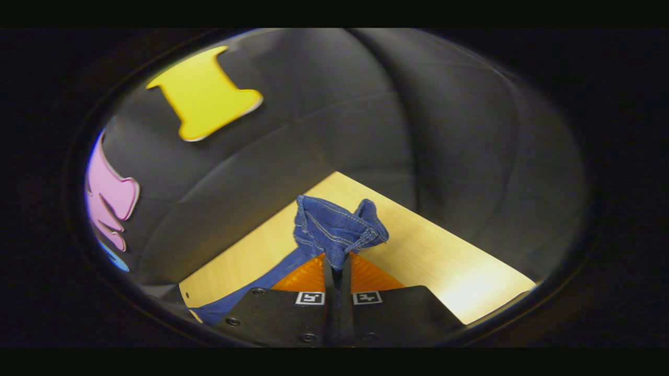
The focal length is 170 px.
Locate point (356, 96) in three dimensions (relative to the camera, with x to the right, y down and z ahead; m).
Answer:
(0.045, -0.238, 0.311)

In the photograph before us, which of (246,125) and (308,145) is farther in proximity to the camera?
(308,145)

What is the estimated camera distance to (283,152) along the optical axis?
0.330 metres

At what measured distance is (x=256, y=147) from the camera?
28.7cm

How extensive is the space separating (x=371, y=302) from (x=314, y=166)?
37.2 centimetres

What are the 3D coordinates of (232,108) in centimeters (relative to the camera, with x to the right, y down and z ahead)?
(-16.6, -15.3, 19.9)

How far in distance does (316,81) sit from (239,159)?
0.232 m

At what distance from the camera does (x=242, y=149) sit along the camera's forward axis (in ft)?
0.891

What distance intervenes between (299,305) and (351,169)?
0.435 m

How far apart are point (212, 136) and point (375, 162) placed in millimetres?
416

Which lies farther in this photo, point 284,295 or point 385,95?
point 385,95

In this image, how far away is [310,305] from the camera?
0.194 ft

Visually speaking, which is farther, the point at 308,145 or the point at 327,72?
the point at 308,145

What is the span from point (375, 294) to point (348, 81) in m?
0.388

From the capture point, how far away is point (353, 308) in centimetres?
5.7

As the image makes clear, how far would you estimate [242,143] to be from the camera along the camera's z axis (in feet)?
0.868

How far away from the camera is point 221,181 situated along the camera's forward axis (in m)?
0.276

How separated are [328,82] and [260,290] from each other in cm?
37.8

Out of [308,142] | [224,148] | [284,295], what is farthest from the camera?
[308,142]

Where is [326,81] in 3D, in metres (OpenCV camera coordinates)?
(-0.018, -0.258, 0.271)

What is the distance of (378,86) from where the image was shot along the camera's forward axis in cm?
29.6

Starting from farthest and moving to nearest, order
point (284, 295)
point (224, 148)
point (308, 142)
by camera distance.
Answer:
point (308, 142) > point (224, 148) > point (284, 295)

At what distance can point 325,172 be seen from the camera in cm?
43.3
